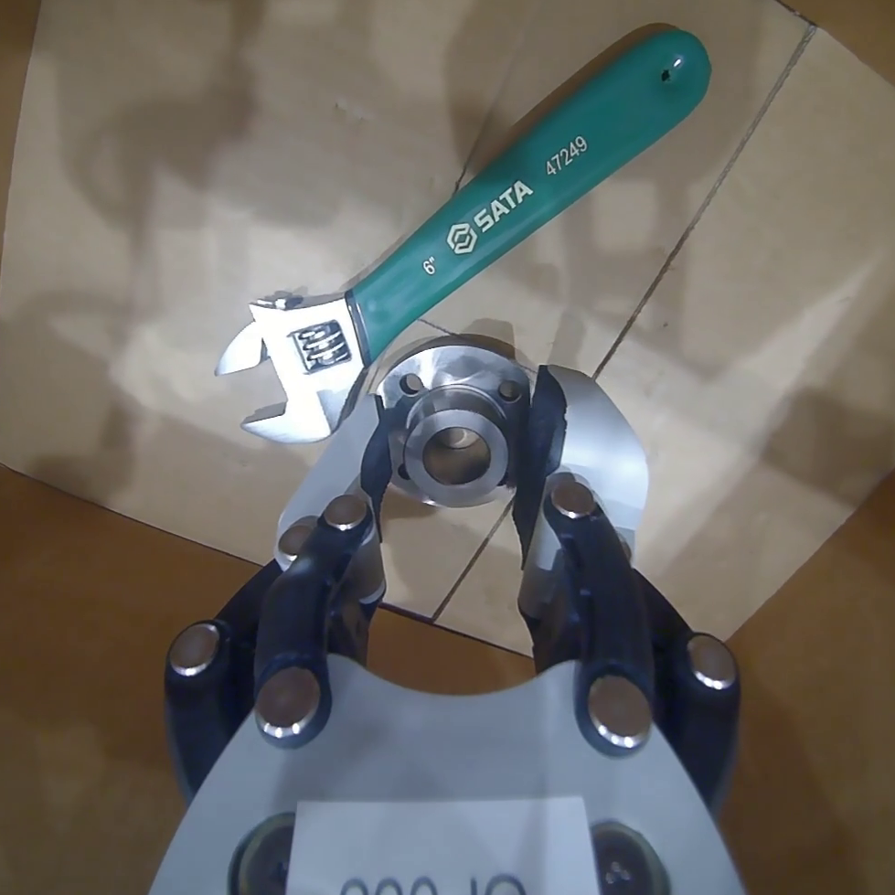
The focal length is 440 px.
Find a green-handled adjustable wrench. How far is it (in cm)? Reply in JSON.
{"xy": [323, 343], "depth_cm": 12.4}
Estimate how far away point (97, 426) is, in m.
0.143
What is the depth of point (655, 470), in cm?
14.9
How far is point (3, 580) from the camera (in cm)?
11.9
